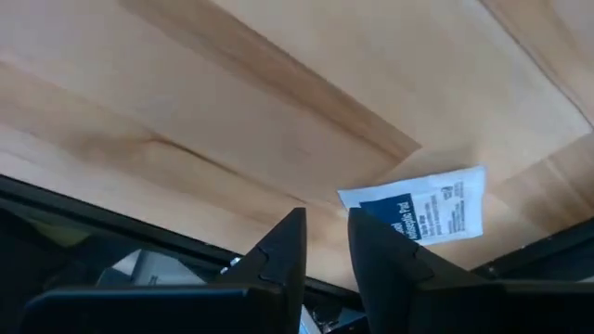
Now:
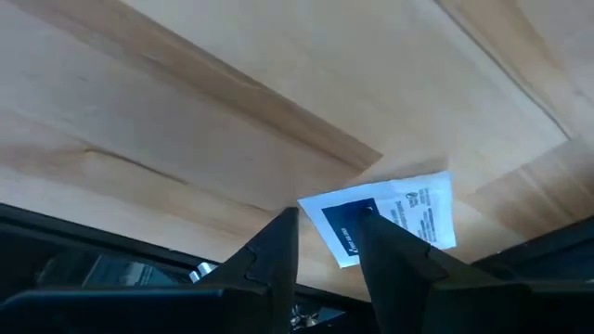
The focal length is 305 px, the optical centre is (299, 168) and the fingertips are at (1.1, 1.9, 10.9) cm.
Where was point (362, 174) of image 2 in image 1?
[400, 165]
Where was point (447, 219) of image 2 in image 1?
[477, 211]
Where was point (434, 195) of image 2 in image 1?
[468, 188]
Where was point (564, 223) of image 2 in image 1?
[587, 216]
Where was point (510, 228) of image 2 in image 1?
[534, 222]
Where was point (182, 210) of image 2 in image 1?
[228, 201]
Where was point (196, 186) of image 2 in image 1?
[246, 176]
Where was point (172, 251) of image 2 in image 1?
[208, 246]
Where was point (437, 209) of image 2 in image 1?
[469, 201]
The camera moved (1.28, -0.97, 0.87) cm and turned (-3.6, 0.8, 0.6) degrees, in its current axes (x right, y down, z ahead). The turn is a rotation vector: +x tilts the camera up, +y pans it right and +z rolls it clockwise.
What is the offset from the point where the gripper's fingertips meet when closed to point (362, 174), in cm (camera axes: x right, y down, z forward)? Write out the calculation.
In image 1: (400, 165)
Lens distortion: small
Without the rotation = (400, 165) rotated by (3.6, -0.8, -0.6) degrees = (395, 145)
Parallax in x = 395 - 362 = 33 px
Pixels from centre = 395 - 299 = 96 px
Depth = (focal length * move right - pixels from centre * move ahead) / parallax = (305 * 1.28 - 96 * 0.87) / 33 = (390.4 - 83.52) / 33 = 306.88 / 33 = 9.3 cm
Right of the camera = (x - centre x) * depth / focal length = (362 - 299) * 9.3 / 305 = 1.9 cm
Down from the camera = (y - centre y) * depth / focal length = (174 - 168) * 9.3 / 305 = 0.2 cm
Offset = (right, down, depth) - fingertips = (1.9, 0.2, 9.3) - (1.1, 1.9, 10.9) = (0.8, -1.7, -1.6) cm
Would the fingertips close on that exact spot? no
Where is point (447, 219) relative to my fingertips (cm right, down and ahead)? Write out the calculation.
In image 1: (477, 211)
Lens distortion: small
Without the rotation = (477, 211) rotated by (3.6, -0.8, -0.6) degrees = (471, 190)
Parallax in y = 190 - 219 = -29 px
Pixels from centre = 190 - 168 = 22 px
Depth = (focal length * move down - pixels from centre * move ahead) / parallax = (305 * (-0.97) - 22 * 0.87) / (-29) = (-295.85 - 19.14) / (-29) = -314.99 / (-29) = 10.9 cm
Right of the camera = (x - centre x) * depth / focal length = (447 - 299) * 10.9 / 305 = 5.3 cm
Down from the camera = (y - centre y) * depth / focal length = (219 - 168) * 10.9 / 305 = 1.8 cm
Offset = (right, down, depth) - fingertips = (5.3, 1.8, 10.9) - (1.1, 1.9, 10.9) = (4.2, -0.1, 0.0) cm
Would the fingertips close on that exact spot? maybe
